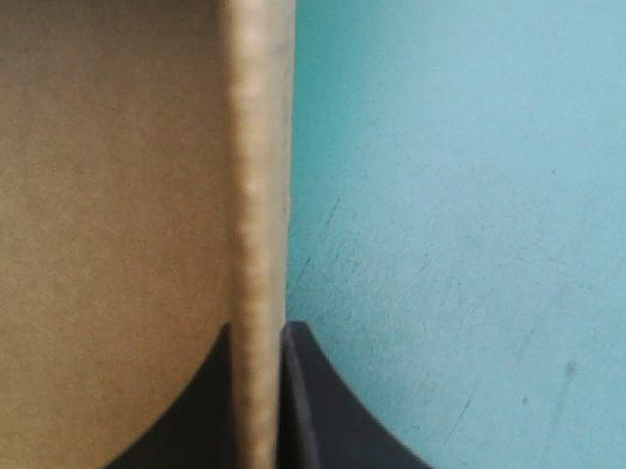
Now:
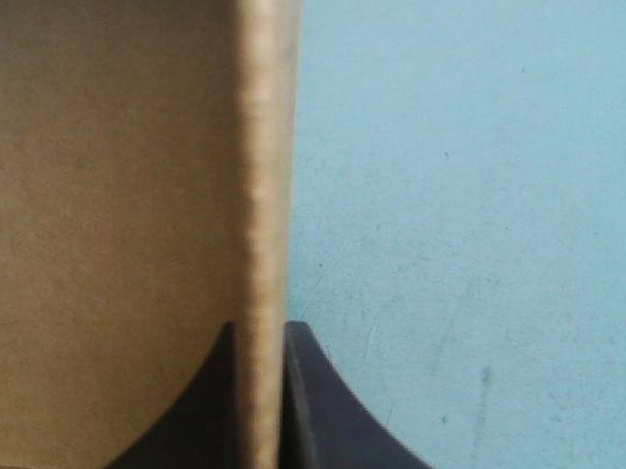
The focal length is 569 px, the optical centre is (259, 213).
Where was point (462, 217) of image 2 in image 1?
[562, 227]
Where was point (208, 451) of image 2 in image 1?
on the gripper
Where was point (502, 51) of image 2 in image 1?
[618, 83]
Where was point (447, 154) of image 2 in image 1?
[553, 170]
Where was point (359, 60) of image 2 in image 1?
[478, 85]
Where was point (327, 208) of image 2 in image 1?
[434, 208]
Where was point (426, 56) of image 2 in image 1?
[542, 84]
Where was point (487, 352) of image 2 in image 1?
[574, 349]
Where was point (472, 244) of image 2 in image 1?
[570, 252]
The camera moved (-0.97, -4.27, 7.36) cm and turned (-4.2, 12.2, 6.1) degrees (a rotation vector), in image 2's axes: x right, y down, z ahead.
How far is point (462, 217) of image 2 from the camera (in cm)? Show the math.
In image 1: (562, 227)
Lens distortion: small
Without the rotation = (562, 227) rotated by (4.2, -12.2, -6.1) degrees = (419, 162)
Disparity in y = 162 − 217 = -55 px
Pixels from centre = 162 − 213 = -51 px
Depth = (focal length × move down − pixels from centre × move ahead) / disparity = (569 × (-4.27) − (-51) × 7.36) / (-55) = (-2429.63 − (-375.36)) / (-55) = -2054.27 / (-55) = 37.4 cm
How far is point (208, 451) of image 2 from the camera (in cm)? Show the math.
In image 1: it moves with the camera, so can't triangulate
Depth ≈ 7.3 cm
